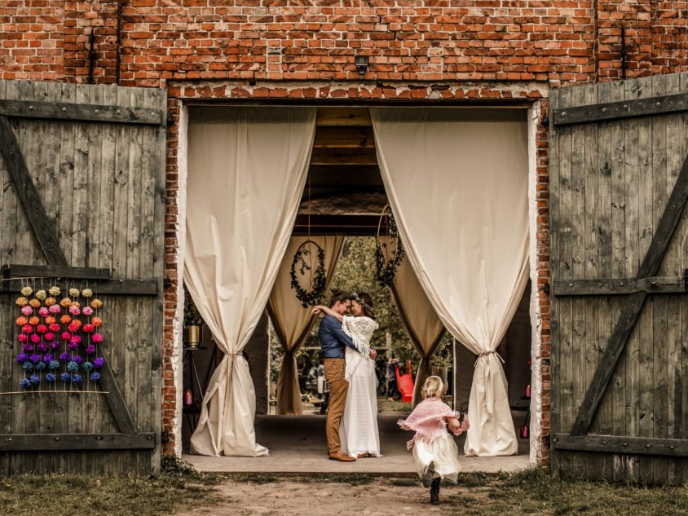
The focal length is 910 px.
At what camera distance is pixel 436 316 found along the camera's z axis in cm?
1342

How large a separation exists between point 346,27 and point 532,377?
3.47m

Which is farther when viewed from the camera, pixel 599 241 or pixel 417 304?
pixel 417 304

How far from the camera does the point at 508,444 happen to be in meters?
8.62

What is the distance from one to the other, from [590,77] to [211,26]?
3315 millimetres

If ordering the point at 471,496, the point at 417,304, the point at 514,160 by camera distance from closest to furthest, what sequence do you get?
the point at 471,496
the point at 514,160
the point at 417,304

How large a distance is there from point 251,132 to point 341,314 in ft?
6.64

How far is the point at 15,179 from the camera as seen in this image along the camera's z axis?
736 centimetres

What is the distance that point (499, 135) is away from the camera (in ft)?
28.2

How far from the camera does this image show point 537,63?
25.8 feet

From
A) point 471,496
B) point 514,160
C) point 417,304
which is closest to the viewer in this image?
point 471,496

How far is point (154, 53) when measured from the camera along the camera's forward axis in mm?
7898

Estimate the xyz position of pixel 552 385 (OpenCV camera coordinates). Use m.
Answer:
(1.73, 1.06, 7.46)

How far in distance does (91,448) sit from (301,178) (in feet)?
10.3

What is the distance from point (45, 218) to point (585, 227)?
14.5 ft

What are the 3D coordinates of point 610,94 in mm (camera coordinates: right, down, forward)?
(2189, -1343, 7426)

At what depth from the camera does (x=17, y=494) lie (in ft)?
21.5

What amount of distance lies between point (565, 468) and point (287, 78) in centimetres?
402

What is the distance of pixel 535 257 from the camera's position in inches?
310

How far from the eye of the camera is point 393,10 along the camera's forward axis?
25.9 ft

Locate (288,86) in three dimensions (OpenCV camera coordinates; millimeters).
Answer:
(-484, -1493, 7899)

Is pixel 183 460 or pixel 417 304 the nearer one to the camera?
pixel 183 460

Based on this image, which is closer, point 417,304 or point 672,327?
point 672,327
